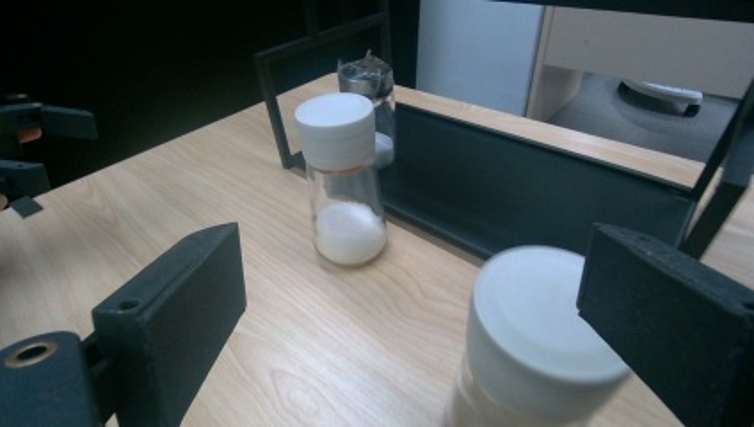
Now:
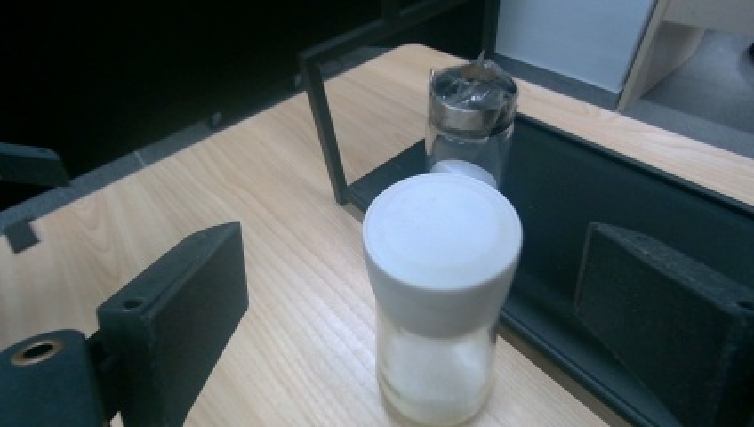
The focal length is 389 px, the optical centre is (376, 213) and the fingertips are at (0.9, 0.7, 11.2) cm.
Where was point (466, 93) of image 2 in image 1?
[361, 73]
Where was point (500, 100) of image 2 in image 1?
[379, 75]
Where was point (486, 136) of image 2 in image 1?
[374, 97]
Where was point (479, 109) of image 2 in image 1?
[368, 80]
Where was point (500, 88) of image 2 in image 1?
[380, 69]
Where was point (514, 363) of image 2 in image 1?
[404, 236]
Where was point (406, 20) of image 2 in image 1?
[324, 37]
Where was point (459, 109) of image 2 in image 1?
[356, 80]
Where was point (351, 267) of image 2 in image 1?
[296, 201]
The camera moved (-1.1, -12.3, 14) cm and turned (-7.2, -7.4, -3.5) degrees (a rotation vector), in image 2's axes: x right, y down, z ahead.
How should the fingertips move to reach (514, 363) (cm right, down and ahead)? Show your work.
Same point in image 1: (404, 236)
Lens distortion: small
Corrected for the turn = (404, 236) rotated by (7.2, 7.4, 3.5) degrees = (455, 190)
Shift in y = 190 - 363 = -173 px
Pixels from centre = 190 - 213 = -23 px
Depth = (focal length · move down - pixels from centre · move ahead) / shift = (389 · (-12.3) - (-23) · 14) / (-173) = (-4784.7 - (-322)) / (-173) = -4462.7 / (-173) = 25.8 cm
Right of the camera ≈ 9.3 cm
Down from the camera ≈ 10.0 cm
From the fingertips = (right, down, depth) - fingertips = (9.3, 10.0, 25.8) - (0.9, 0.7, 11.2) = (8.4, 9.3, 14.6) cm
Between the fingers? no
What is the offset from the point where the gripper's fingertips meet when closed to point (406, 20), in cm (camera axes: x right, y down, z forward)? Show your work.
Same point in image 1: (324, 37)
Lens distortion: small
Corrected for the turn = (324, 37) rotated by (7.2, 7.4, 3.5) degrees = (386, -26)
Shift in y = -26 - 20 = -46 px
Pixels from centre = -26 - 213 = -239 px
Depth = (focal length · move down - pixels from centre · move ahead) / shift = (389 · (-12.3) - (-239) · 14) / (-46) = (-4784.7 - (-3346)) / (-46) = -1438.7 / (-46) = 31.3 cm
Right of the camera ≈ 2.4 cm
Down from the camera ≈ -15.7 cm
From the fingertips = (right, down, depth) - fingertips = (2.4, -15.7, 31.3) - (0.9, 0.7, 11.2) = (1.5, -16.4, 20.1) cm
Between the fingers? no
